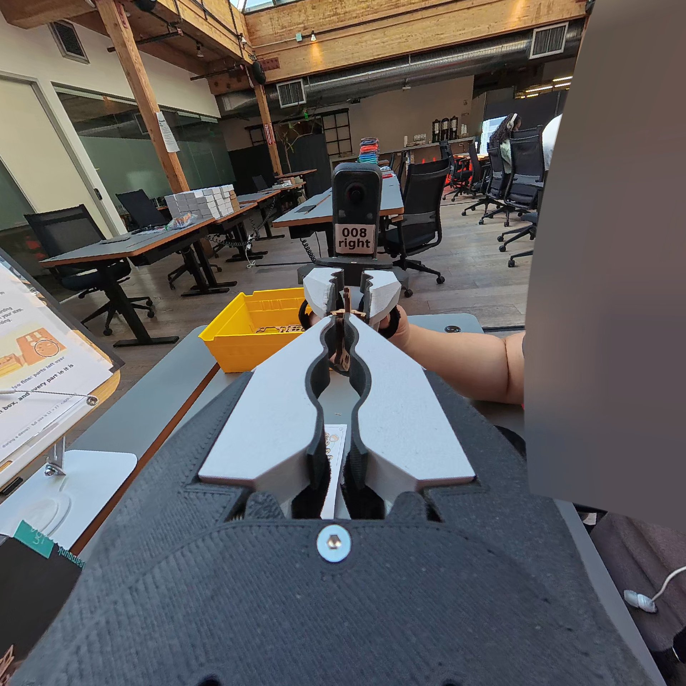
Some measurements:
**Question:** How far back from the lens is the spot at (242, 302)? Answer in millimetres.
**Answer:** 726

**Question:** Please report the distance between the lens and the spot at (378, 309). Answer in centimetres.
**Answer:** 16.5

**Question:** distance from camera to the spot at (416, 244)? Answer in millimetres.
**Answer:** 2386

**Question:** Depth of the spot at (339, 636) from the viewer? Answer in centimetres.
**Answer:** 4.1

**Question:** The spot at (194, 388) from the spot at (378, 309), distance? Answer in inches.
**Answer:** 21.7

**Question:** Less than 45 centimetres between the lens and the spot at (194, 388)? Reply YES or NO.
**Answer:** NO

